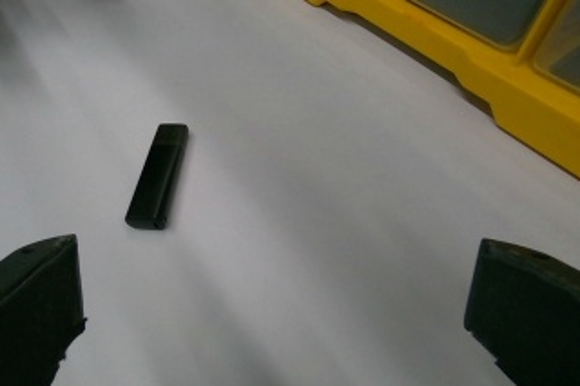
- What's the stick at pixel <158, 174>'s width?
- 0.7 in wide.
